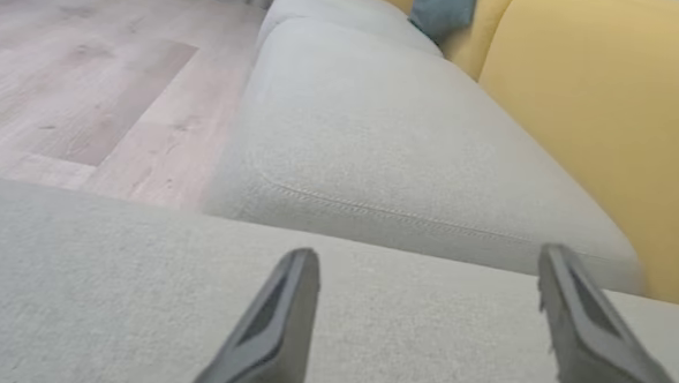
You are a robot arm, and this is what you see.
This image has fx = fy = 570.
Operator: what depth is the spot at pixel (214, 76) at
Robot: 2092 mm
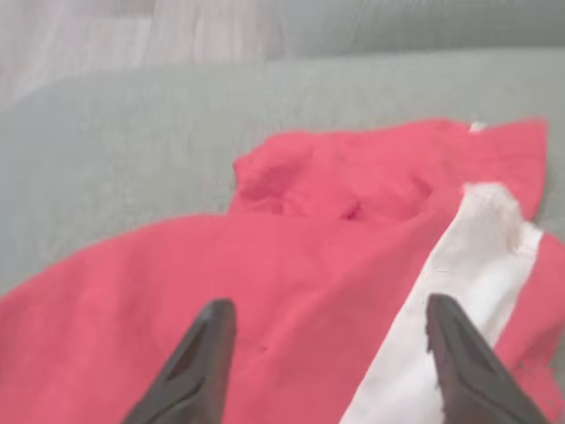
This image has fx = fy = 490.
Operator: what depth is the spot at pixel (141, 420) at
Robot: 72 mm
